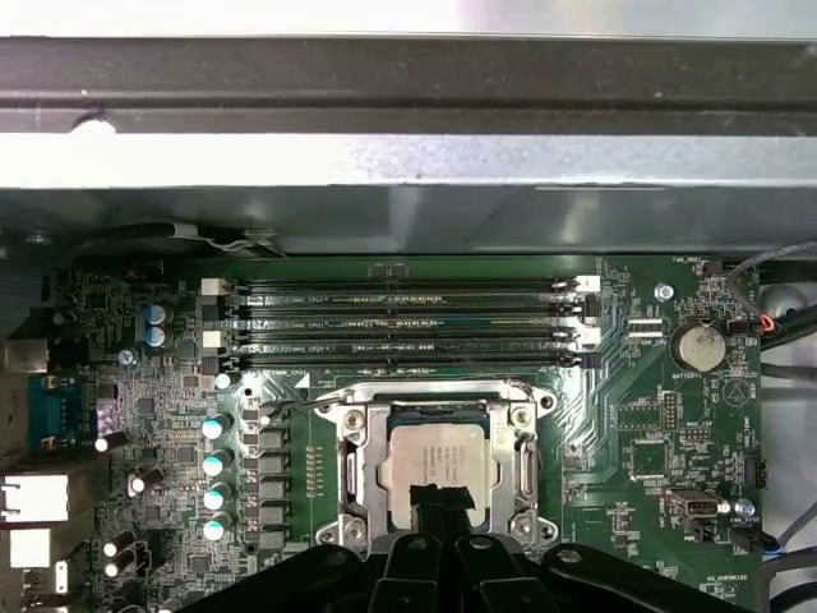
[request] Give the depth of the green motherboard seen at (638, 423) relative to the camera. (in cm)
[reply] 21.7 centimetres.
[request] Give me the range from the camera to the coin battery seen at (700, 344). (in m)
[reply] 0.213 metres.
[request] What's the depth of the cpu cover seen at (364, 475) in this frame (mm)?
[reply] 205 millimetres.
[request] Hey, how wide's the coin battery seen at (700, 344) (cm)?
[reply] 2.3 centimetres.
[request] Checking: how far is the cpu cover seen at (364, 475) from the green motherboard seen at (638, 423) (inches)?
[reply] 4.7 inches.
